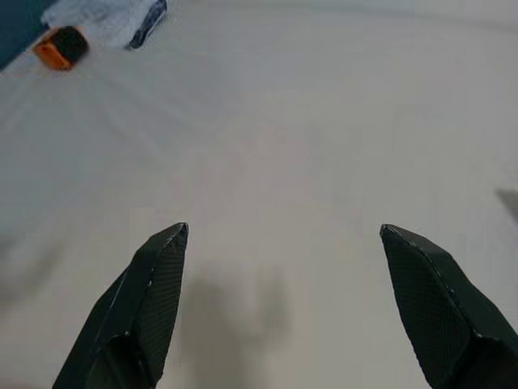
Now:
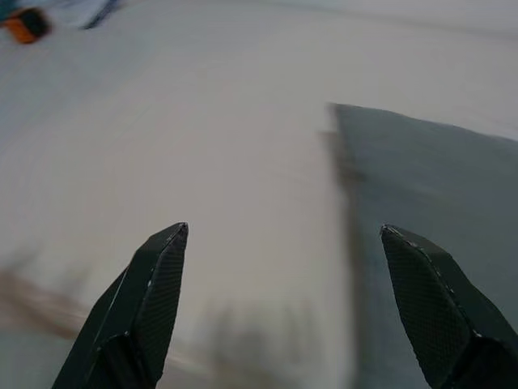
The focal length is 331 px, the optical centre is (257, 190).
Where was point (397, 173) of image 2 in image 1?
out of view
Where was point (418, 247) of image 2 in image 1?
on the gripper
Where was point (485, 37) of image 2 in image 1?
out of view
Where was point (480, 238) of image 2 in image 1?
out of view
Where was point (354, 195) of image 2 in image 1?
out of view
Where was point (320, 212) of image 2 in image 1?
[506, 286]
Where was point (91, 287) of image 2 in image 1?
out of view
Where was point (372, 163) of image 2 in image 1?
out of view
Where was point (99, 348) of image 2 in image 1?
on the gripper
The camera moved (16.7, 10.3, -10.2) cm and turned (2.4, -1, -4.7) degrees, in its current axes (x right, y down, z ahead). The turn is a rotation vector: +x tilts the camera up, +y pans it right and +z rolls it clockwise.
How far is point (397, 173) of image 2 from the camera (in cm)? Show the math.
Same point in image 1: out of view, so can't triangulate
Depth by eye ≈ 35.3 cm
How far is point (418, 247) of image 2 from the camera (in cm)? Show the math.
Same point in image 1: it moves with the camera, so can't triangulate
Depth by eye ≈ 9.2 cm
